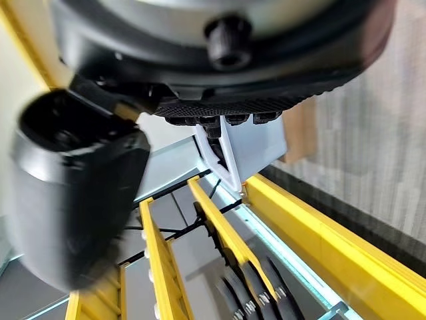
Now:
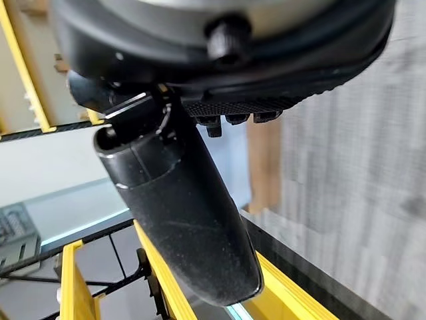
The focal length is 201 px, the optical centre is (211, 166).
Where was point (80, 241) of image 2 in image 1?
[151, 198]
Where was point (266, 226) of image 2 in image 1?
[305, 176]
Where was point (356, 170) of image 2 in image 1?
[388, 110]
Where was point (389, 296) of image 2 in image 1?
[422, 224]
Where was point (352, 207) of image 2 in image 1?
[385, 146]
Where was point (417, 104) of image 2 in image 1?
out of view
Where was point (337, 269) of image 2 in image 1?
[373, 206]
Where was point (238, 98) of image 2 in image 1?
on the gripper
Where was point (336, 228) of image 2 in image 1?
[371, 168]
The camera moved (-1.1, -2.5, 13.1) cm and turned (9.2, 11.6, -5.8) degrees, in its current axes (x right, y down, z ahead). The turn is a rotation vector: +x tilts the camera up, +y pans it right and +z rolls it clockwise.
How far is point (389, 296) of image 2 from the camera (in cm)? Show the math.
Match in image 1: (422, 224)
Lens distortion: small
Without the rotation = (422, 224) rotated by (-9.2, -11.6, 5.8) degrees = (353, 265)
Disparity in x = 353 - 389 = -36 px
Pixels from centre = 353 - 211 = 142 px
Depth = (focal length * move right - pixels from centre * move ahead) / disparity = (201 * (-1.1) - 142 * 13.1) / (-36) = (-221.1 - 1860.2) / (-36) = -2081.3 / (-36) = 57.8 cm
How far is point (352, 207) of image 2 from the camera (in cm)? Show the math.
Match in image 1: (385, 146)
Lens distortion: small
Without the rotation = (385, 146) rotated by (-9.2, -11.6, 5.8) degrees = (324, 192)
Disparity in x = 324 - 352 = -28 px
Pixels from centre = 324 - 211 = 113 px
Depth = (focal length * move right - pixels from centre * move ahead) / disparity = (201 * (-1.1) - 113 * 13.1) / (-28) = (-221.1 - 1480.3) / (-28) = -1701.4 / (-28) = 60.8 cm
